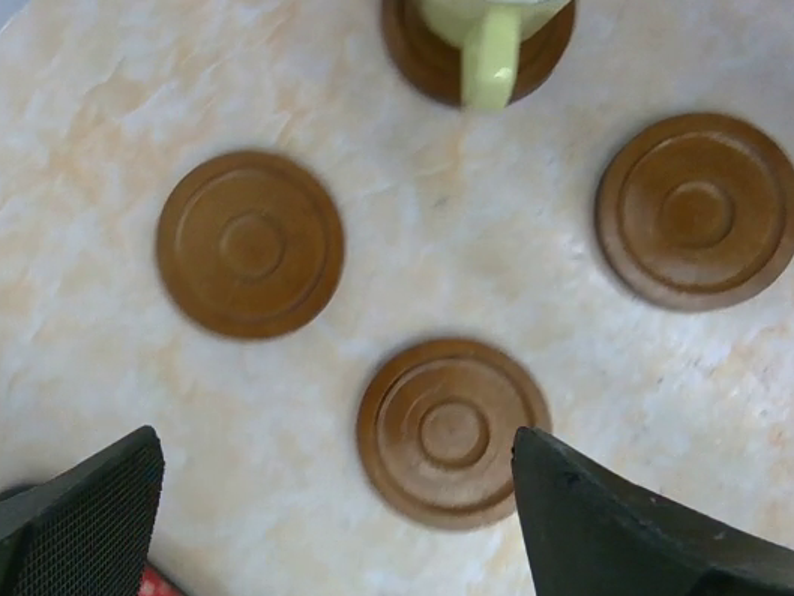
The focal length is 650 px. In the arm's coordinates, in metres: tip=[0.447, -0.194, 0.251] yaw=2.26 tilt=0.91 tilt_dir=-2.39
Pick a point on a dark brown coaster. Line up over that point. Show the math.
Dark brown coaster: pixel (698, 206)
Where the gripper would land: (371, 411)
Offset right in the picture ≈ 0.183 m
Offset up in the picture ≈ 0.114 m
Picture right, in the arm's axes = (cos(yaw), sin(yaw)) = (cos(2.26), sin(2.26)) = (-0.636, 0.772)
Picture up, in the arm's axes = (-sin(yaw), cos(yaw)) = (-0.772, -0.636)
Move = offset right * picture right + offset up * picture up = 0.183 * (-0.636, 0.772) + 0.114 * (-0.772, -0.636) = (-0.204, 0.069) m
Goal = tip + move = (0.447, -0.194) + (-0.204, 0.069) = (0.243, -0.125) m
Length of the move = sqrt((-0.204)^2 + 0.069^2) = 0.215 m
Lined up to begin with (within 0.02 m)? 0.215 >= 0.02, so no
